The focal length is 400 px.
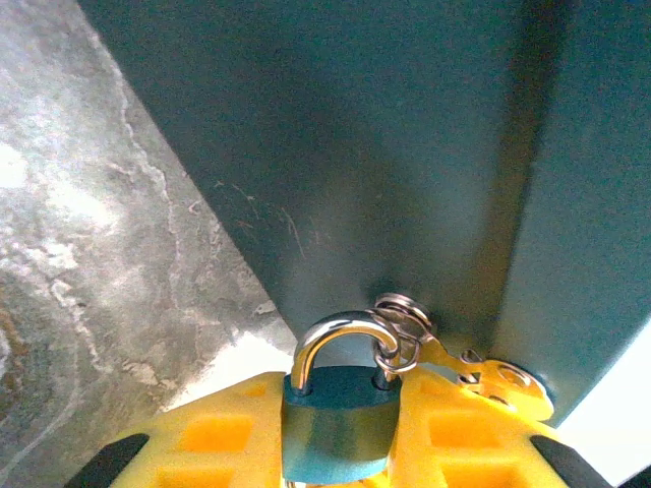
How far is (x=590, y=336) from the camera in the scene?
0.202ft

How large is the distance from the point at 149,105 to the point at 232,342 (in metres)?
0.063

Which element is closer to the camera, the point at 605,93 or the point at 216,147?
the point at 605,93

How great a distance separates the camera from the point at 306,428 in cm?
7.6

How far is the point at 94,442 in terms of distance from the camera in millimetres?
77

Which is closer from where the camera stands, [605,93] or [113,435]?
[605,93]

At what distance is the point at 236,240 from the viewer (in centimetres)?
9.3

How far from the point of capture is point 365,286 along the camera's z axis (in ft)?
0.279

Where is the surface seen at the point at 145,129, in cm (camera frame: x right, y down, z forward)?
(-3.1, -1.9, 6.7)

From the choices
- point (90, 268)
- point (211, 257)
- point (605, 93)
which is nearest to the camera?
point (605, 93)

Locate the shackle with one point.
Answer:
[341, 338]

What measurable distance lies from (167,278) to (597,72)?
0.076m

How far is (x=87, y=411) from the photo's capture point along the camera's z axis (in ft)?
0.241

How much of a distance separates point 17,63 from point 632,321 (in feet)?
0.293

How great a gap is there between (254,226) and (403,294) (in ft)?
0.113

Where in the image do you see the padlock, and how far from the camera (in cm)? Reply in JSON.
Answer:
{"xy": [338, 423], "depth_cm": 7.5}

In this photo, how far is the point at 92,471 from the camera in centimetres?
5.4

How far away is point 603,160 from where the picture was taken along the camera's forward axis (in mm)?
45

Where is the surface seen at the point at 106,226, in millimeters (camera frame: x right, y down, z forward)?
(-37, -3, 66)
